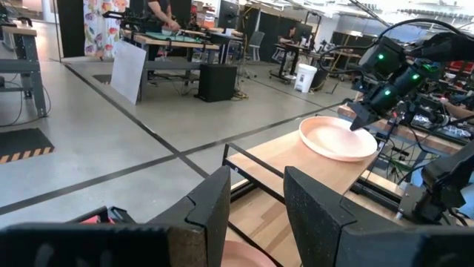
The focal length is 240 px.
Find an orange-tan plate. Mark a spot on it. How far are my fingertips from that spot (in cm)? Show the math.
Where the fingertips would meet: pixel (260, 177), depth ≈ 11.0 cm
Orange-tan plate: pixel (343, 144), depth ≈ 63.1 cm
Ahead = object depth - fingertip depth = 63.1 - 11.0 = 52.1 cm
Right of the fingertips ≈ 26.6 cm
Down from the fingertips ≈ 0.6 cm
Total distance = √(ahead² + right² + down²) = √(52.1² + 26.6² + 0.6²) = 58.5 cm
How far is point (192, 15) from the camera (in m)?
3.988
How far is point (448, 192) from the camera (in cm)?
56.7
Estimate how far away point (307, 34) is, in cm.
518.8
